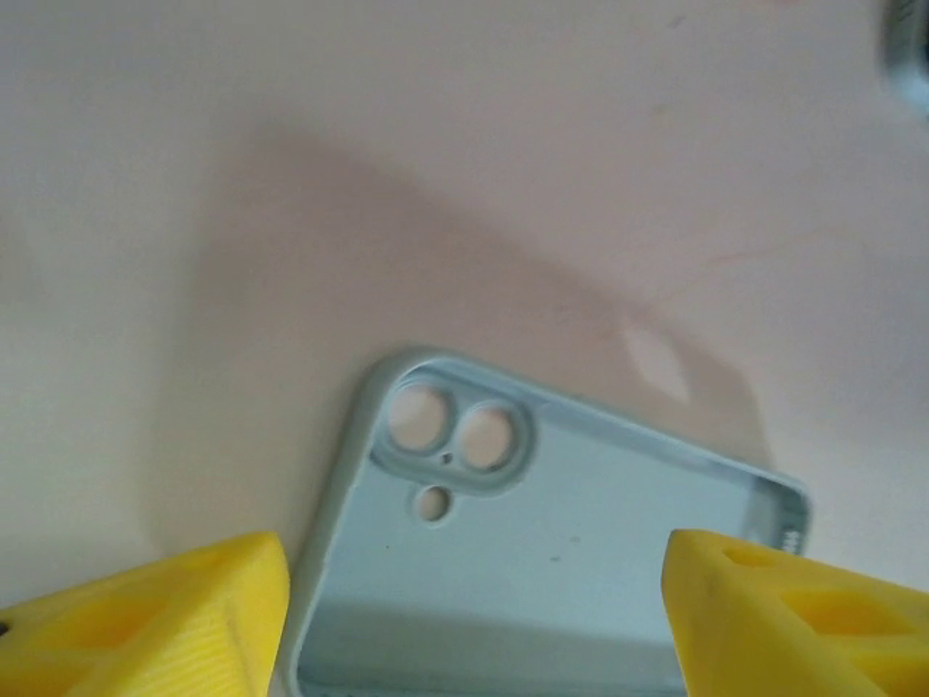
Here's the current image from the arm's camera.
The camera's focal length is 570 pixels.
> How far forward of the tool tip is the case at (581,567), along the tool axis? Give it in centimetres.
That'd be 3.6 cm.
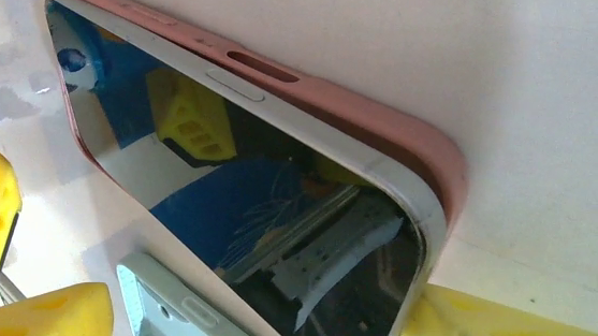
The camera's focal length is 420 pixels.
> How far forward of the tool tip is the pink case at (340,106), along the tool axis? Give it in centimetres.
That'd be 1.6 cm.
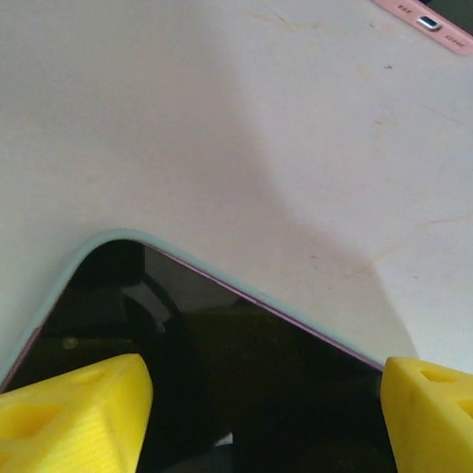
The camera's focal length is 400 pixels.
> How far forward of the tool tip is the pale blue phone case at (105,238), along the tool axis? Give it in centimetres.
That'd be 2.3 cm.
